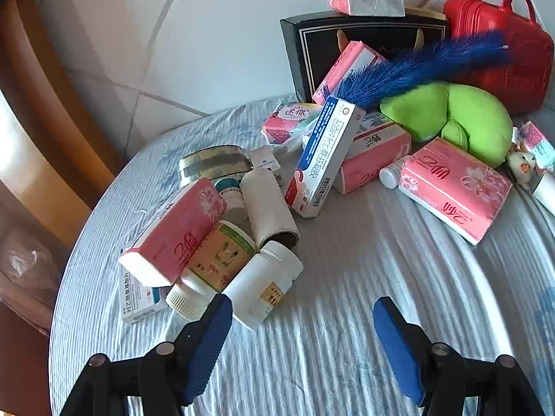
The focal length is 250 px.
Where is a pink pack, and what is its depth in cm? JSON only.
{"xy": [442, 178], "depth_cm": 22.5}
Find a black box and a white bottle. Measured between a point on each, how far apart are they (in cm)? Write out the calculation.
Black box: at (311, 36), depth ~ 27.6 cm
White bottle: at (265, 279), depth ~ 21.4 cm
Offset in the image plane ~ 32.5 cm
Depth offset = 27.6 - 21.4 = 6.2 cm
Distance = sqrt(offset in the image plane**2 + depth offset**2) = sqrt(32.5**2 + 6.2**2) = 33.1 cm
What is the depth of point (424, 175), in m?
0.236
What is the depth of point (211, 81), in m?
0.447
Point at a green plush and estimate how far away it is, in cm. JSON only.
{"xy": [471, 118], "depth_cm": 24.7}
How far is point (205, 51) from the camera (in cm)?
38.6
